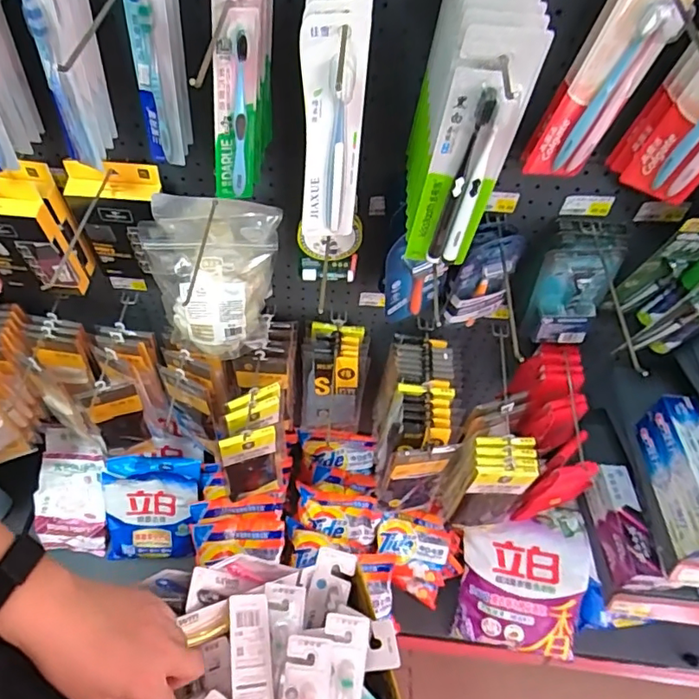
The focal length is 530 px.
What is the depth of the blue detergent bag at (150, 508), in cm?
126.6
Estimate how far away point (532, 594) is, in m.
1.137
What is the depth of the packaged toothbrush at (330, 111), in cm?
53.7
